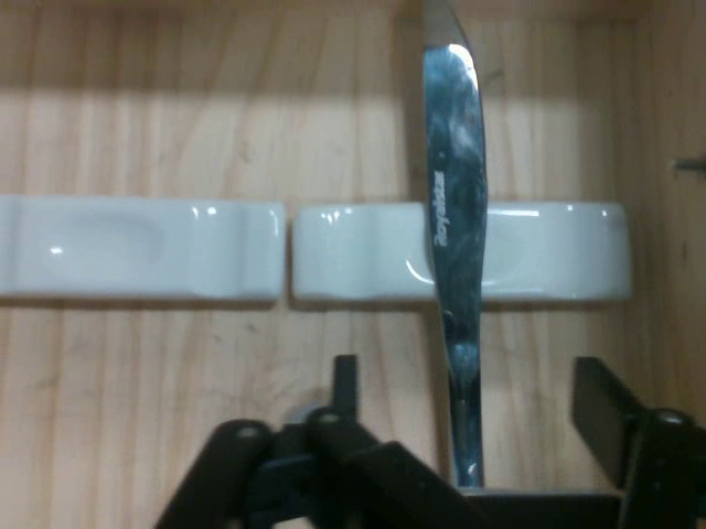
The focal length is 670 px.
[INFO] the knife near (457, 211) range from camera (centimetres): 21.8
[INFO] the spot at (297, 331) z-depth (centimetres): 22.6
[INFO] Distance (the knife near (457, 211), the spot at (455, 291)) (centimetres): 2.6
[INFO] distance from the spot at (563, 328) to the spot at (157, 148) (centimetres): 15.2
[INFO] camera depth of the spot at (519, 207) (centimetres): 22.5
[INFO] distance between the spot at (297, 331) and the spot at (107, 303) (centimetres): 6.3
